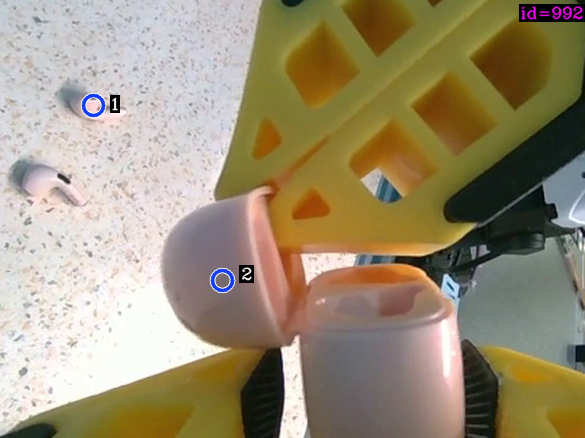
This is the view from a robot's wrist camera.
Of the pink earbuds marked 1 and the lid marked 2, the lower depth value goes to the lid.
